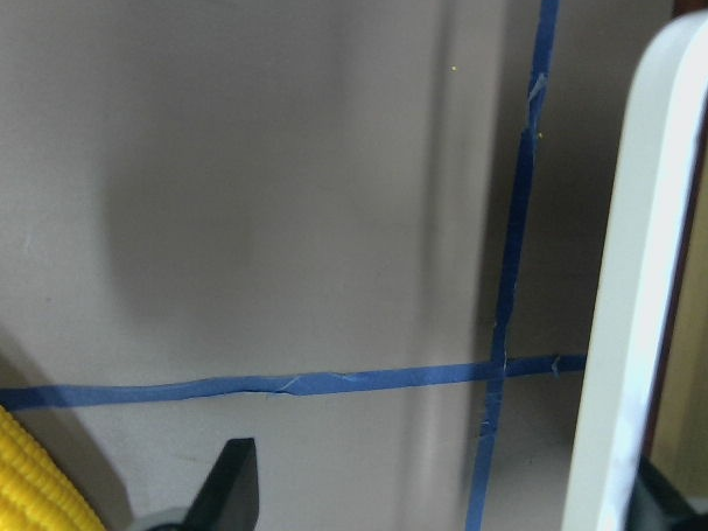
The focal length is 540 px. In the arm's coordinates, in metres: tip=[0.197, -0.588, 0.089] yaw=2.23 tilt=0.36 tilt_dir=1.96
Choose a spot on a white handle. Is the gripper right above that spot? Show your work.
White handle: at (630, 274)
Going straight down, the gripper lands at: (333, 340)
Error right in the picture: about 0.039 m
Error up in the picture: about 0.057 m
Picture right, in the arm's axes = (cos(yaw), sin(yaw)) = (cos(2.23), sin(2.23)) = (-0.612, 0.790)
Picture up, in the arm's axes = (-sin(yaw), cos(yaw)) = (-0.790, -0.612)
Move = error right * picture right + error up * picture up = 0.039 * (-0.612, 0.790) + 0.057 * (-0.790, -0.612) = (-0.069, -0.004) m
Goal = tip + move = (0.197, -0.588) + (-0.069, -0.004) = (0.128, -0.592) m
Length of the move = sqrt((-0.069)^2 + (-0.004)^2) = 0.069 m
Lined up (within 0.02 m)? 0.069 >= 0.02, so no
